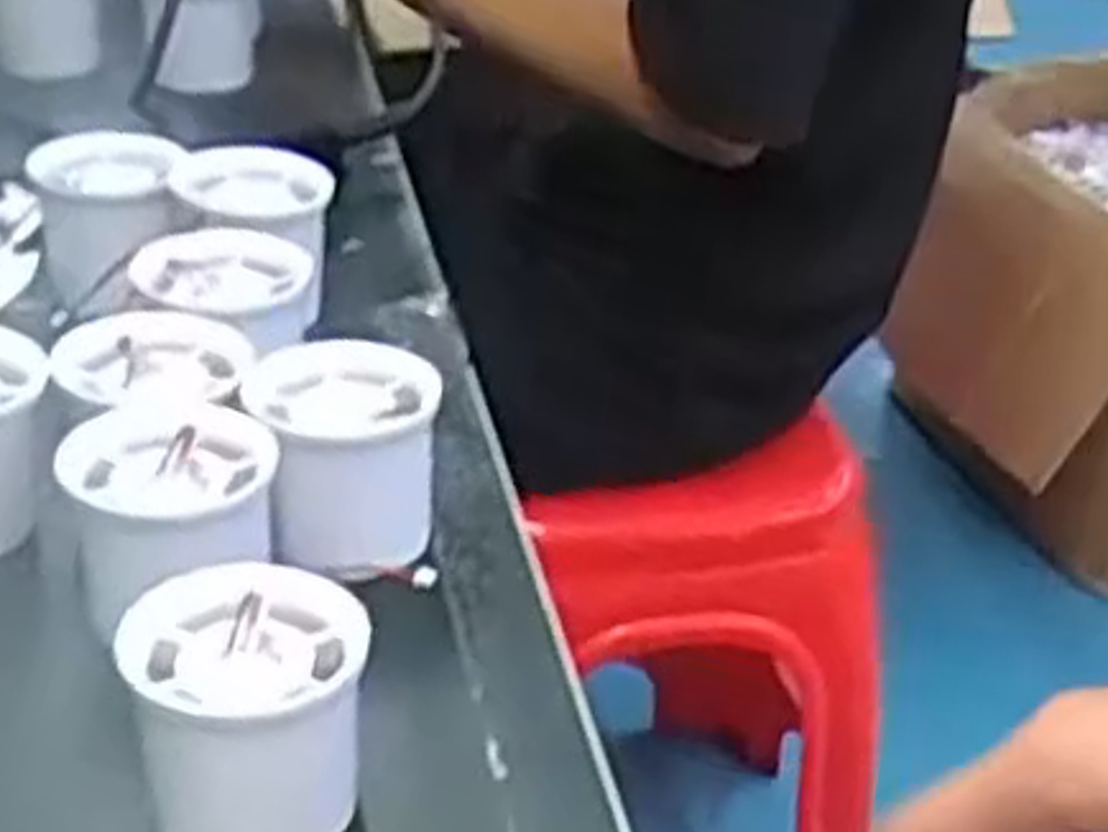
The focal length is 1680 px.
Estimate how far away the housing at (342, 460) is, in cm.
50.4
